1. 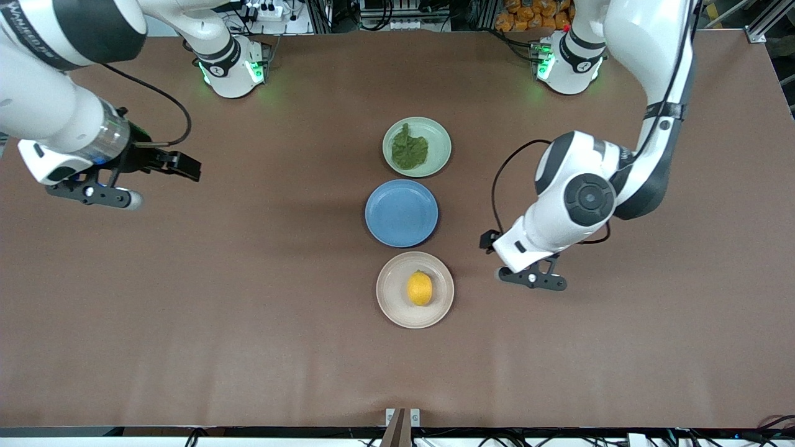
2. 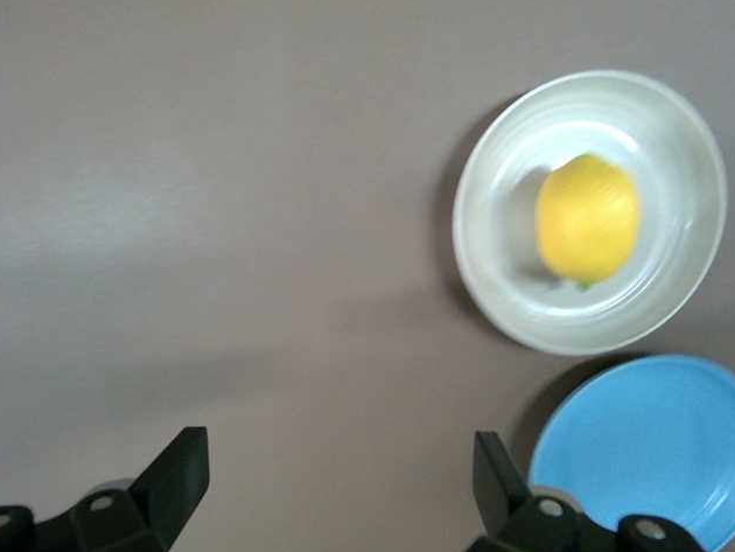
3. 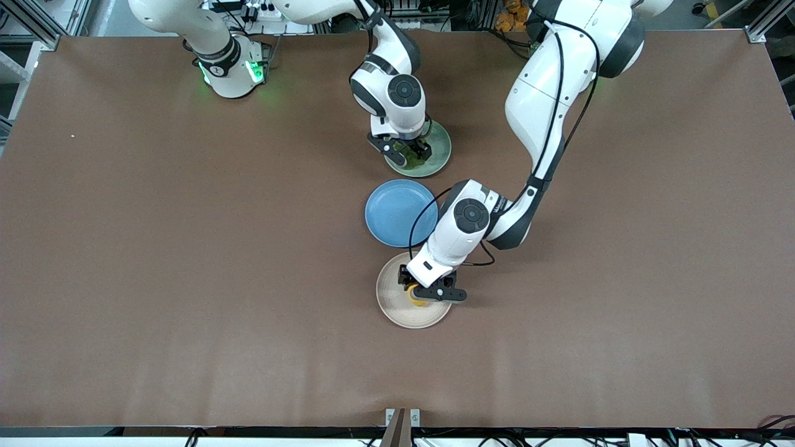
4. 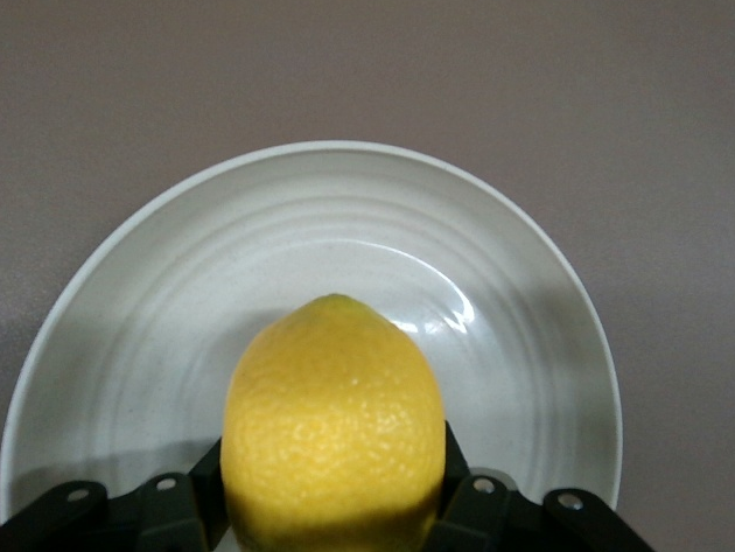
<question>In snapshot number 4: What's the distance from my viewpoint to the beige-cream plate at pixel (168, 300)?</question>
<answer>Measured from the camera, the beige-cream plate at pixel (168, 300) is 146 millimetres away.</answer>
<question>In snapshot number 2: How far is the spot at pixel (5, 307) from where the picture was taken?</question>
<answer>Along the camera's viewing axis, the spot at pixel (5, 307) is 323 millimetres out.</answer>
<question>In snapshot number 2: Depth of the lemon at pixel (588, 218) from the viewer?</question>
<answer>Looking through the camera, the lemon at pixel (588, 218) is about 280 millimetres away.</answer>
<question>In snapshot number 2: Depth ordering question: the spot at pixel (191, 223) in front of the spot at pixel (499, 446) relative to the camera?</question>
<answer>No.</answer>
